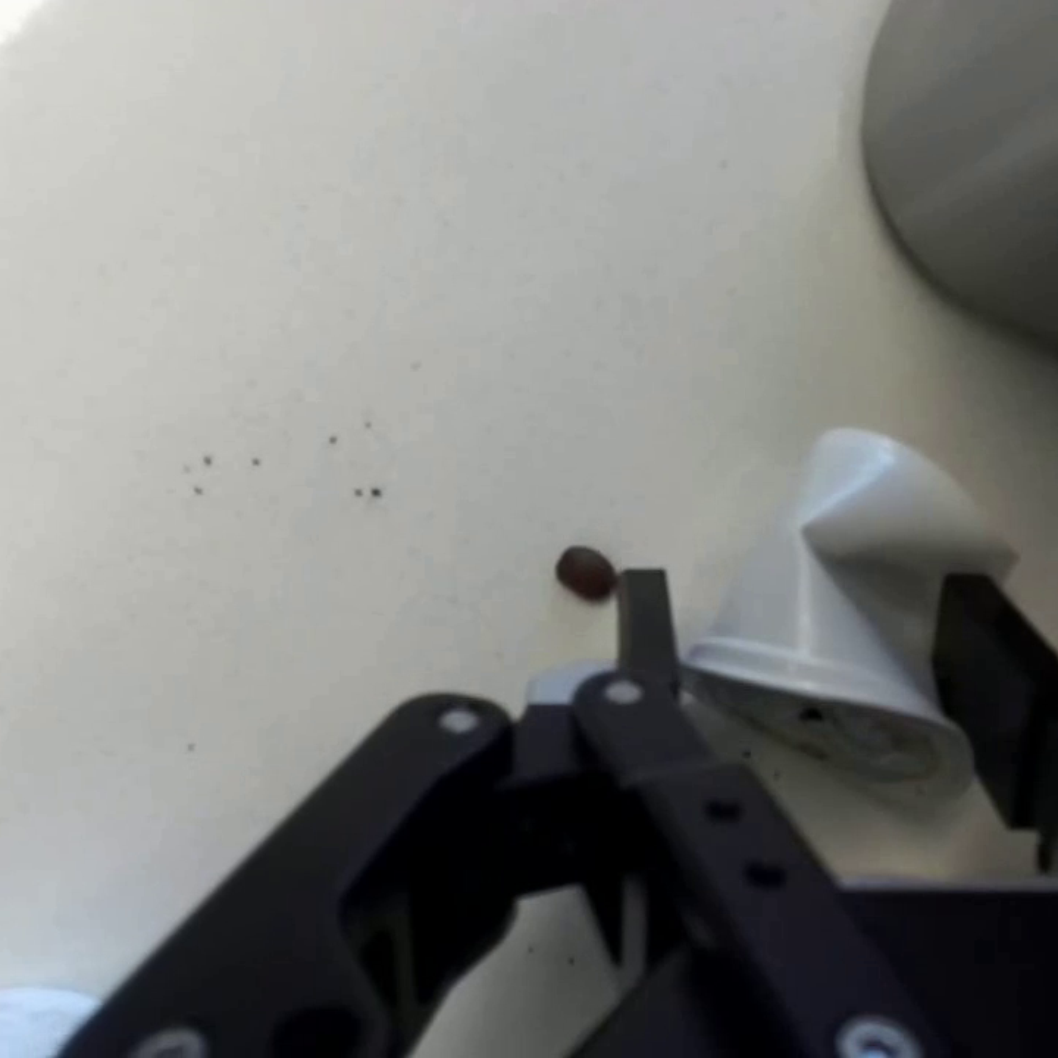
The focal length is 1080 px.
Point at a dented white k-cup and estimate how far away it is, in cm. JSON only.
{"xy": [819, 588], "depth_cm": 15.4}
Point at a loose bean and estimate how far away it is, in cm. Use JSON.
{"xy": [585, 575], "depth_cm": 18.1}
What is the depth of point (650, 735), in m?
0.117
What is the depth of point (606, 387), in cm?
18.3
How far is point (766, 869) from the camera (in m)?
0.090
